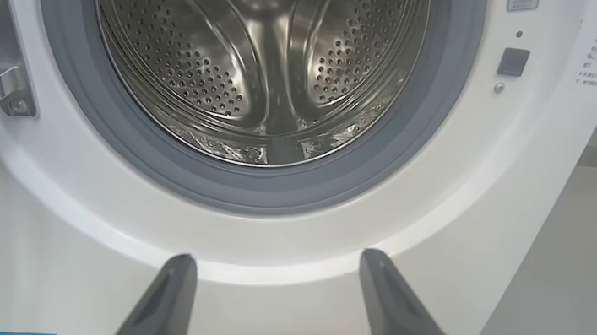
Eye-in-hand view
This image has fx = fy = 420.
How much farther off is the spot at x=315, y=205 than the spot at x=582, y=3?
By about 8.9 centimeters.

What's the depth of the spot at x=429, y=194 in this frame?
That's 41.0 centimeters.

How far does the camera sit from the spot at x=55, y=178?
Somewhere near 35.2 centimeters.

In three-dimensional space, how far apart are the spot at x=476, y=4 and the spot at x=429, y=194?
Looks like 17.2 centimeters.

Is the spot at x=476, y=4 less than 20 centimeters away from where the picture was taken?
no

